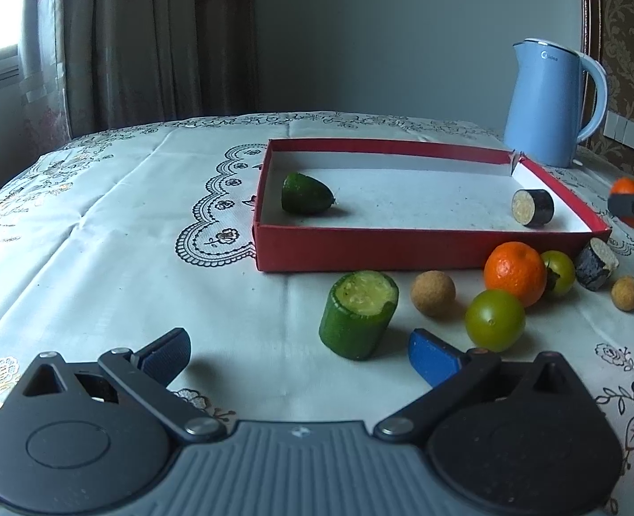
[request] Locate an embroidered white tablecloth with one point. It may not be in the frame, in which case answer 'none'.
[reply] (110, 244)
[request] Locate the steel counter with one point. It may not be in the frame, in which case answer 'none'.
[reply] none
